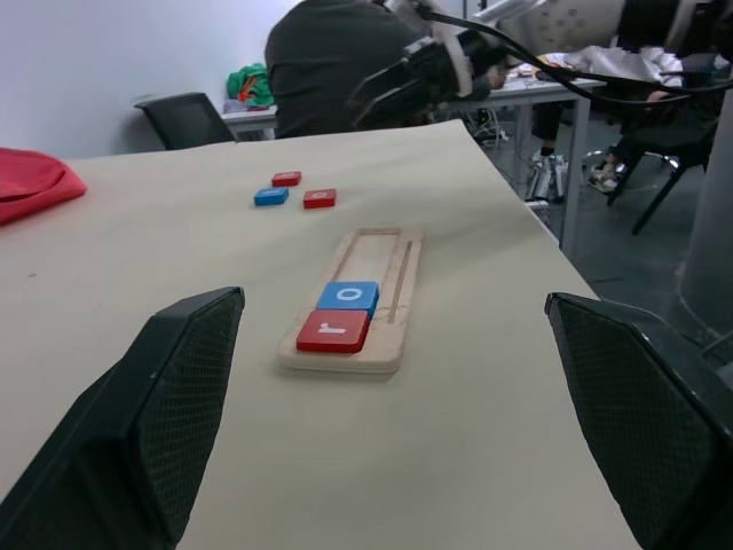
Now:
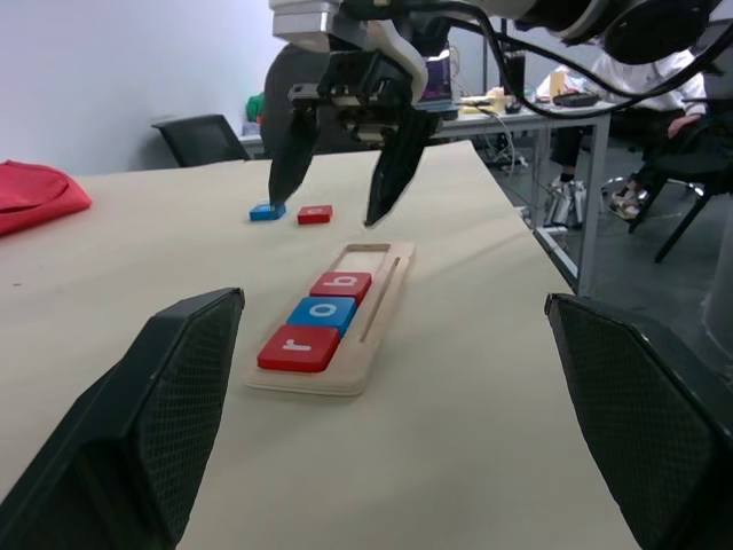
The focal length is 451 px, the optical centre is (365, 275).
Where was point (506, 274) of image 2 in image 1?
[512, 255]
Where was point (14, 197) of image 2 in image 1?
[10, 186]
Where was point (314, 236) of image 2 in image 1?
[322, 220]
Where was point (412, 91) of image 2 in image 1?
moved
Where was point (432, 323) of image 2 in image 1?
[450, 304]
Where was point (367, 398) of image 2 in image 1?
[401, 374]
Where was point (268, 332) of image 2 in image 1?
[299, 317]
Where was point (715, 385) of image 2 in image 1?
on the gripper
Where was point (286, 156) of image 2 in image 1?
moved
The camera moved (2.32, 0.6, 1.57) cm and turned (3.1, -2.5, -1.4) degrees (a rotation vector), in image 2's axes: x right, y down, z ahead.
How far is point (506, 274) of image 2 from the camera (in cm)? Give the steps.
Same point in image 1: (512, 255)
Lens distortion: small
Without the rotation = (512, 255) rotated by (-3.1, 2.5, 1.4) degrees = (534, 283)
Disparity in x = 534 - 506 = 28 px
Pixels from centre = 534 - 365 = 169 px
Depth = (focal length * move right - pixels from centre * move ahead) / disparity = (451 * 2.32 - 169 * 1.57) / 28 = (1046.32 - 265.33) / 28 = 780.99 / 28 = 27.9 cm
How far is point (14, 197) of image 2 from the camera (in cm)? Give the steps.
Same point in image 1: (10, 186)
Lens distortion: too large to triangulate
Estimated depth: about 49.2 cm
